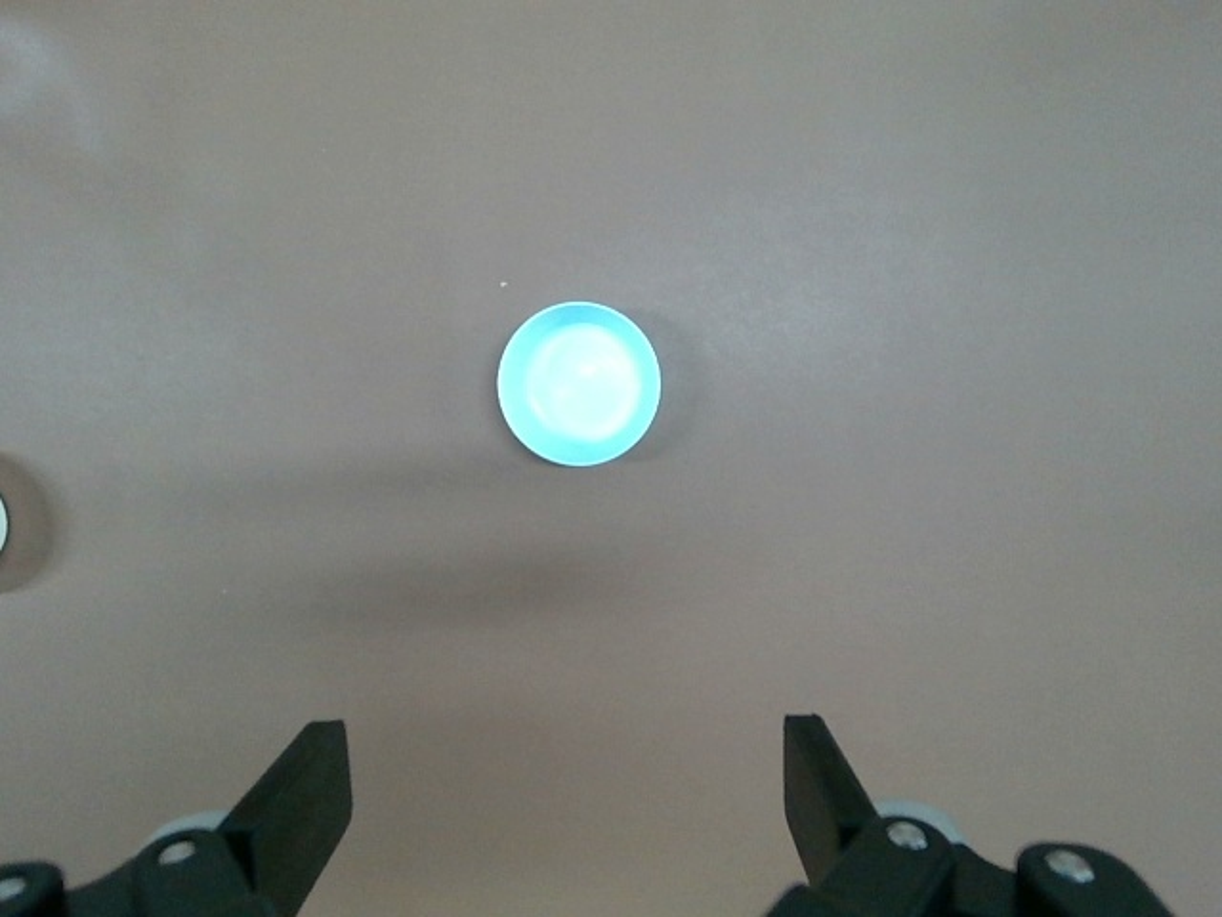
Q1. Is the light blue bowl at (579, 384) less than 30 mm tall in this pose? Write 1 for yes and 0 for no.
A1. 1

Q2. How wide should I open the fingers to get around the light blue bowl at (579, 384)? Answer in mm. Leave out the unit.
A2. 122

